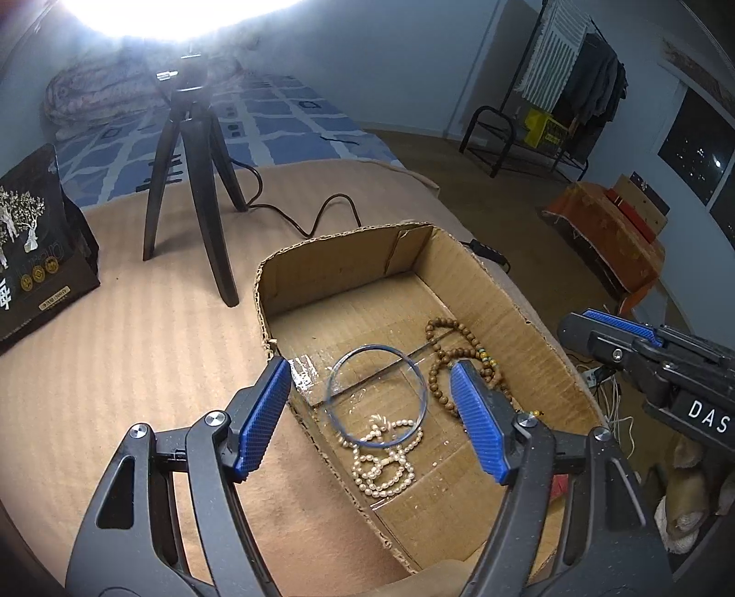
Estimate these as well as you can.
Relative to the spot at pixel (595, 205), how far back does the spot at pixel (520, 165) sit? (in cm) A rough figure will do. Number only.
85
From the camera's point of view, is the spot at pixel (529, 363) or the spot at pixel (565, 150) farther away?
spot at pixel (565, 150)
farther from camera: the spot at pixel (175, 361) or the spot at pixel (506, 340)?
spot at pixel (506, 340)
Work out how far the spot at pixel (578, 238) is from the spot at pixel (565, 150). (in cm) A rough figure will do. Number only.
107
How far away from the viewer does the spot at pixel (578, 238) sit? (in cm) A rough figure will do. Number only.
118
